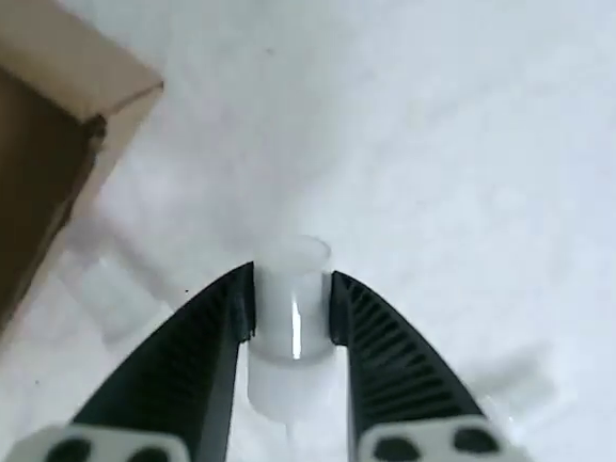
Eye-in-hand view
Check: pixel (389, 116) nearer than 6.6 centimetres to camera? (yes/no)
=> no
